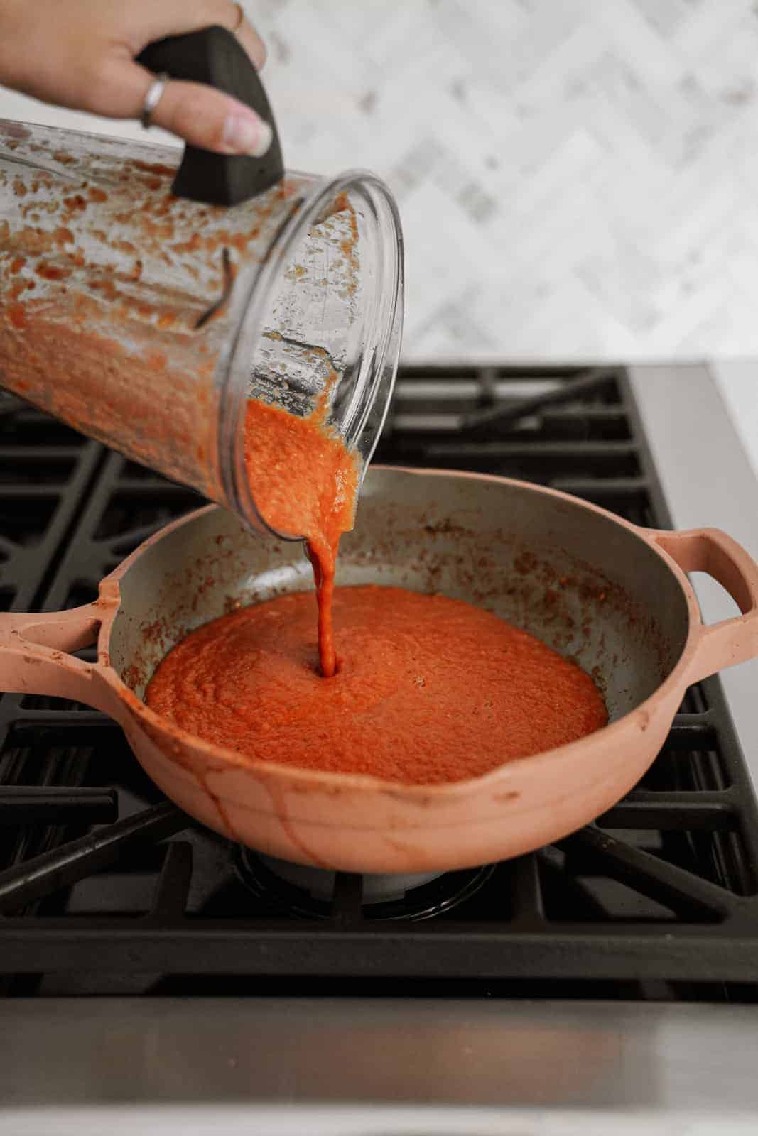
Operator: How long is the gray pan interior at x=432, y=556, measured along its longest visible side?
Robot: 0.282 m
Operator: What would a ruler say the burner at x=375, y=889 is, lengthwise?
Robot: 0.100 m
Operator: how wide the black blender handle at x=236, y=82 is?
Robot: 0.037 m
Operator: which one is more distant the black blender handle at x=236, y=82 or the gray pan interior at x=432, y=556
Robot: the gray pan interior
